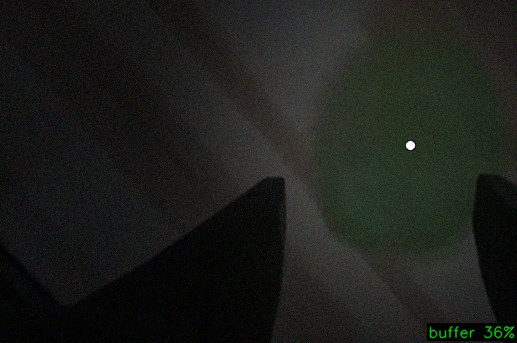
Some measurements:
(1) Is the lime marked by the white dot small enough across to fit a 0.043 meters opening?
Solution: no
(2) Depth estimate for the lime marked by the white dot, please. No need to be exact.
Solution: about 0.16 meters
